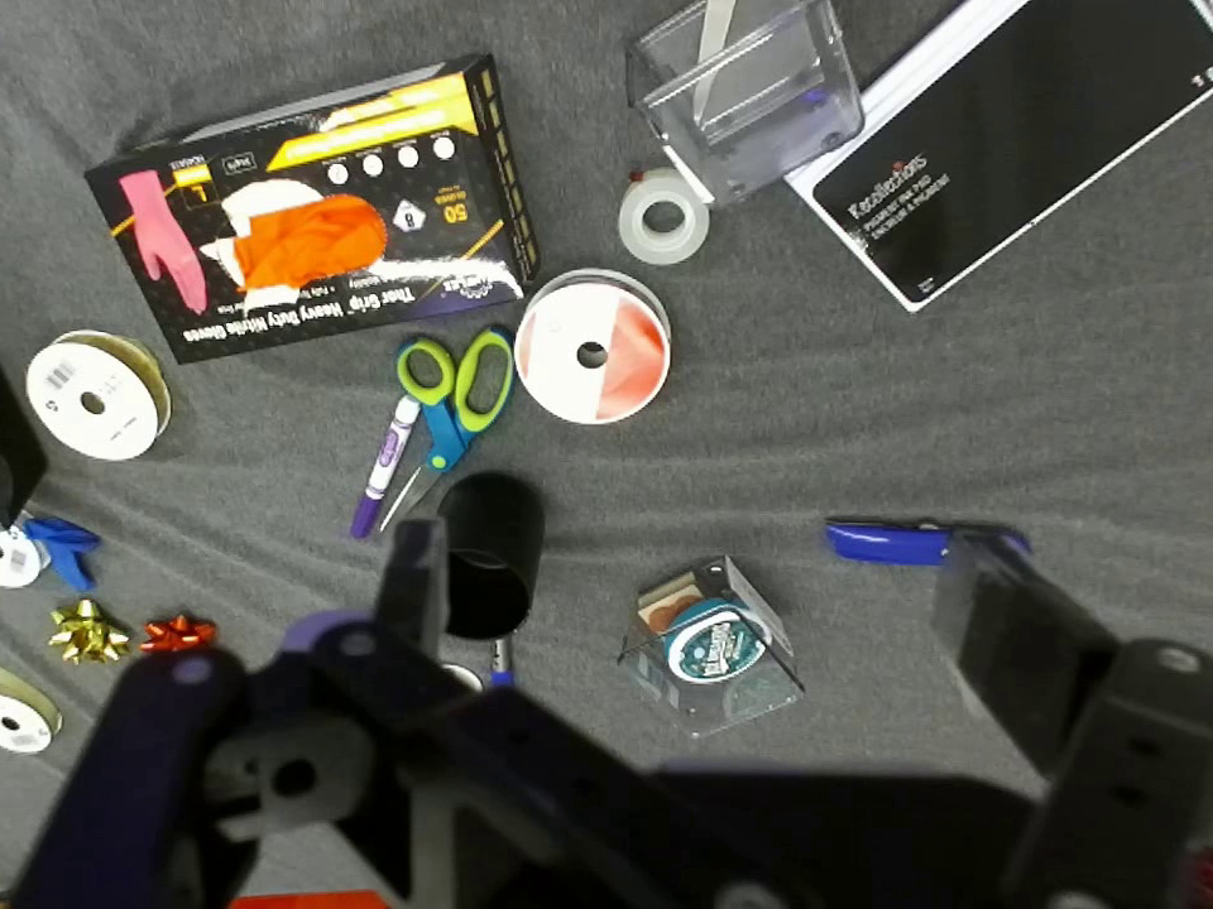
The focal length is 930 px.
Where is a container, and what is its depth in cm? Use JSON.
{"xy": [773, 114], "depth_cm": 45.9}
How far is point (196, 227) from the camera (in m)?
0.56
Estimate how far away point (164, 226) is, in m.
0.56
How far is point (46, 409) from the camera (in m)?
0.70
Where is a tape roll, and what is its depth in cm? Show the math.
Location: (665, 250)
Edge pixels: (629, 183), (691, 256)
Apparent span = sqrt((691 - 629)^2 + (256 - 183)^2) = 96 px
True span ≈ 5.9 cm
Depth = focal length * true span / apparent span = 930 * 5.9 / 96 = 57.2 cm
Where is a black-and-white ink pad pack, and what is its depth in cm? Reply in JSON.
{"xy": [1035, 140], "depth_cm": 50.8}
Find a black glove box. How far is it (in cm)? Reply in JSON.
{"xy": [300, 229], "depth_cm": 54.8}
